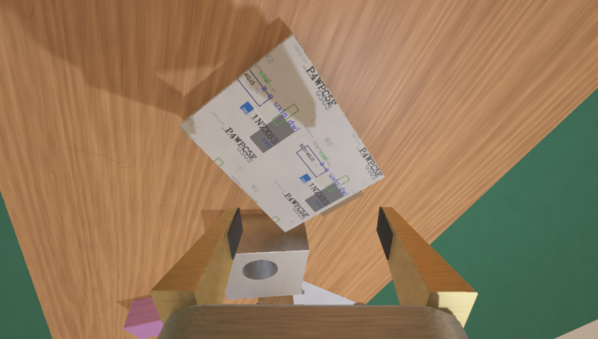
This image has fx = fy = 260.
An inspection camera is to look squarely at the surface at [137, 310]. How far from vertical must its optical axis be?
Approx. 90 degrees
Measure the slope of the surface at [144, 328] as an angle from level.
Approx. 1 degree
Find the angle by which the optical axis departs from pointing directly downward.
Approx. 39 degrees
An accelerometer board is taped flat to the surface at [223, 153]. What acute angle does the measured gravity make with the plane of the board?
Approx. 80 degrees
